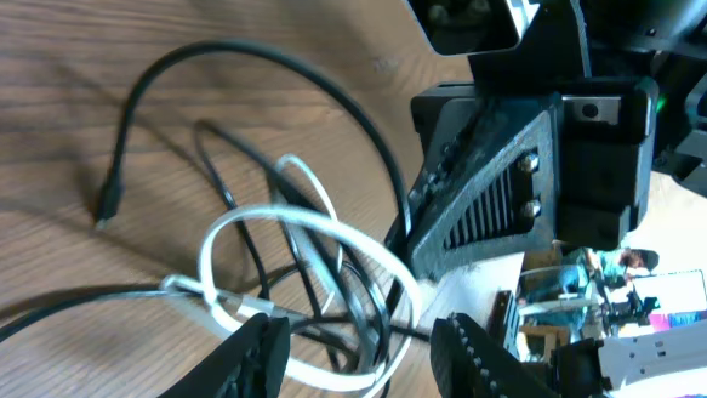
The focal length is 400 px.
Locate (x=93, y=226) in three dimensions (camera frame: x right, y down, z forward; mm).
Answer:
(-124, 13, 189)

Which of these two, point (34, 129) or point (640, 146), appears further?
point (34, 129)

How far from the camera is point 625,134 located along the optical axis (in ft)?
0.481

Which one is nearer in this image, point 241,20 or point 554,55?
point 554,55

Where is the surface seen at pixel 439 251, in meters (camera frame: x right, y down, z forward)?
(0.030, 0.018, 0.137)

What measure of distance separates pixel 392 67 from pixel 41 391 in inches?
19.59

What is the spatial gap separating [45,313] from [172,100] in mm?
133

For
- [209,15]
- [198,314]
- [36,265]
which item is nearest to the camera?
[36,265]

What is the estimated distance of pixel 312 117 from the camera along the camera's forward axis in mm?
359

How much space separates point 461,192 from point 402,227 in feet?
0.078

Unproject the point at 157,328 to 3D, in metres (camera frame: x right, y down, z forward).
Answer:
(-0.101, 0.066, 0.203)

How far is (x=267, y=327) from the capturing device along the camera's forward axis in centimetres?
9.1

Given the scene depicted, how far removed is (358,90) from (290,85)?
0.121 meters

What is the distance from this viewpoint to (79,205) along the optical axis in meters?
0.187

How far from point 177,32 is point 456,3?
192 mm

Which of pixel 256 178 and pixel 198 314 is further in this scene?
pixel 256 178

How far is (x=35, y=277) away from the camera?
16.7 centimetres

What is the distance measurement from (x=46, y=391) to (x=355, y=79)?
1.240 ft

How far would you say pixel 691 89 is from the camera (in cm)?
19.0

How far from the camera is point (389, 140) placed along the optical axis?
0.481 m

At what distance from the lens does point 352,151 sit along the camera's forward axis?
40.4 centimetres

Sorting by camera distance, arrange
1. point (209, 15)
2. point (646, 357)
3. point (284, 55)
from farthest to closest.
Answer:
point (646, 357), point (284, 55), point (209, 15)

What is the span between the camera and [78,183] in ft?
0.617
